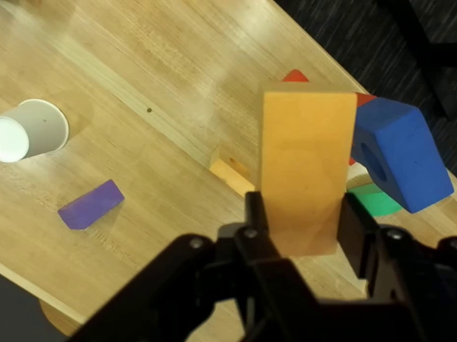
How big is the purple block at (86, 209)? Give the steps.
Actual span ≈ 9.5 cm
Edge pixels: (65, 223), (119, 190)
Span in the image = √((119 - 65)² + (223 - 190)²) = 63 px
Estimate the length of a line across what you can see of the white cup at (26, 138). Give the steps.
Actual span ≈ 7.0 cm
Edge pixels: (17, 106), (31, 156)
Span in the image = √((31 - 17)² + (156 - 106)²) = 52 px
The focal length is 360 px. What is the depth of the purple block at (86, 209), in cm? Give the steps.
Depth = focal length × actual span / span in the image = 360 × 9.5 / 63 = 54.3 cm
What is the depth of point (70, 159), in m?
0.543
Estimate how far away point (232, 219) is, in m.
0.577
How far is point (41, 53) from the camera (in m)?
0.485
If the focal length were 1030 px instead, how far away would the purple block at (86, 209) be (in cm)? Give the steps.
Depth = focal length × actual span / span in the image = 1030 × 9.5 / 63 = 155.3 cm
